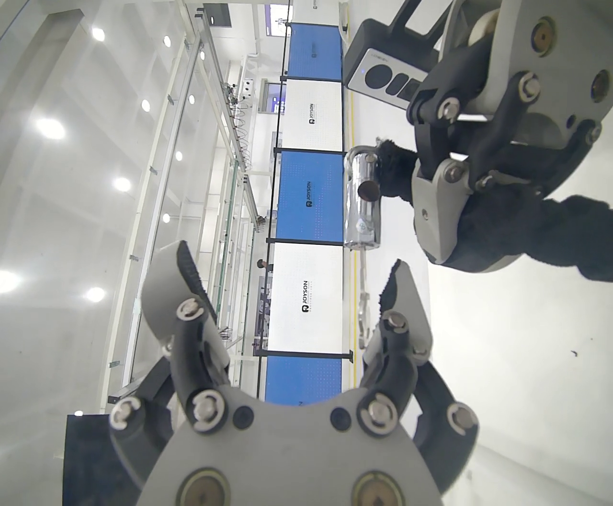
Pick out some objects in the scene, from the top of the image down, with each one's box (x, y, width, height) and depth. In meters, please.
white partition panel: [292, 0, 47, 25], 3.969 m
blue partition panel: [287, 23, 55, 58], 3.800 m
white partition panel: [283, 80, 60, 71], 3.563 m
blue partition panel: [276, 151, 67, 91], 3.218 m
white partition panel: [268, 243, 75, 110], 2.891 m
blue partition panel: [265, 356, 76, 50], 2.729 m

